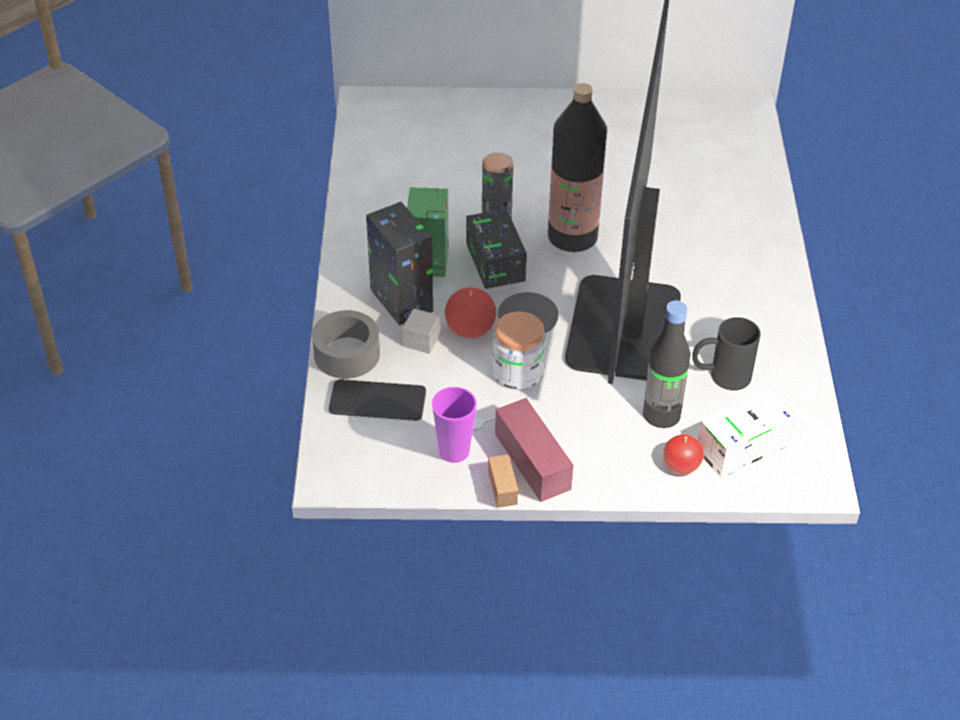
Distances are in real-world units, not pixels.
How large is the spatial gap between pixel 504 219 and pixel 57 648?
1258mm

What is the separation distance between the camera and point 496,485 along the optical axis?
223.9 centimetres

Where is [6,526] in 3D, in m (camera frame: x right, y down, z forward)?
(-0.991, 0.348, 3.222)

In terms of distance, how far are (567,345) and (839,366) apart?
1.29m

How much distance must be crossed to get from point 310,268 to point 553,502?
1654 millimetres

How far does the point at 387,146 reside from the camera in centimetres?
282.8

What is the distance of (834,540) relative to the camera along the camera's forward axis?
3216 millimetres

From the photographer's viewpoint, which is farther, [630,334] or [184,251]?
[184,251]

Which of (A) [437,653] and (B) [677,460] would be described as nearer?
(B) [677,460]

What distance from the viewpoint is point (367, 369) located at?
2.43m

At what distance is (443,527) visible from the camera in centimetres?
323.1

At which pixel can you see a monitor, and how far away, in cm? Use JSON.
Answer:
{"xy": [637, 251], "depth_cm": 234.7}

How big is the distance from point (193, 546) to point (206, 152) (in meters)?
1.29

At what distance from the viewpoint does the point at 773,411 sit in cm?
229.2

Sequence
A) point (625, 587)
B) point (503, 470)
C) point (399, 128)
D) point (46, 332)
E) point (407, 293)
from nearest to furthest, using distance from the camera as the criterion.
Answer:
point (503, 470)
point (407, 293)
point (399, 128)
point (625, 587)
point (46, 332)

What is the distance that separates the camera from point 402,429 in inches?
92.81

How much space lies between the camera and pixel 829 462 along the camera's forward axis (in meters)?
2.32

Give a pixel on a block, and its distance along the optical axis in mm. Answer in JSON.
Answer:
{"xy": [421, 331], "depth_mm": 2438}

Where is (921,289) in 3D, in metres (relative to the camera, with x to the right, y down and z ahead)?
(1.072, -0.171, 3.738)
